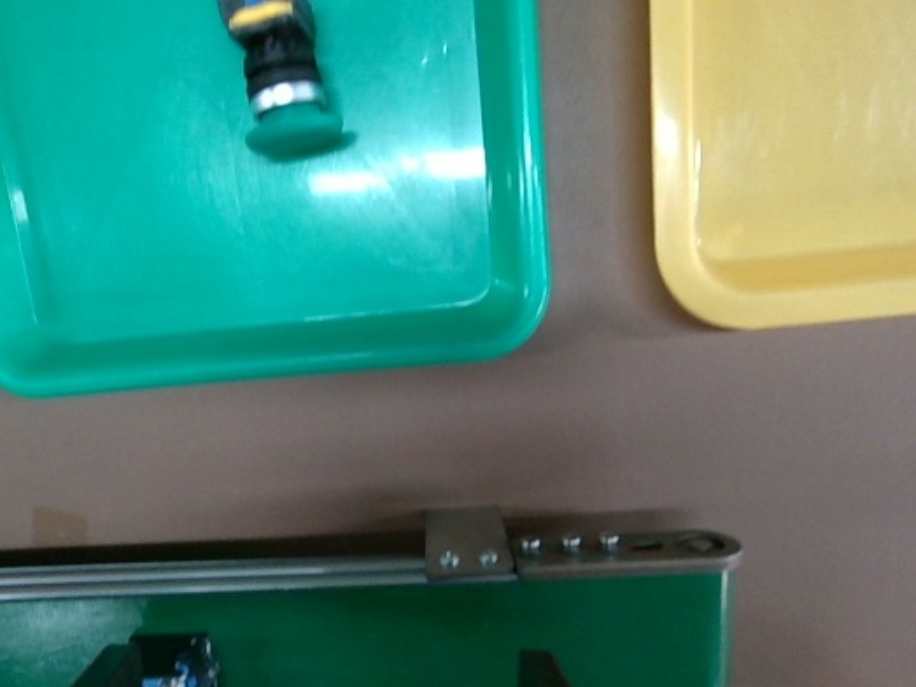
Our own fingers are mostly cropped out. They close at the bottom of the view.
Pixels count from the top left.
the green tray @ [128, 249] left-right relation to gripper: left
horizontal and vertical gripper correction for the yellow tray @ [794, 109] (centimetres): right: 17.3, up: 17.0
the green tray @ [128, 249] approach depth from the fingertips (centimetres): 15.6
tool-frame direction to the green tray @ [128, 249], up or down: up
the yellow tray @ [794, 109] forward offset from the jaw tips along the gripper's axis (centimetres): 11.7
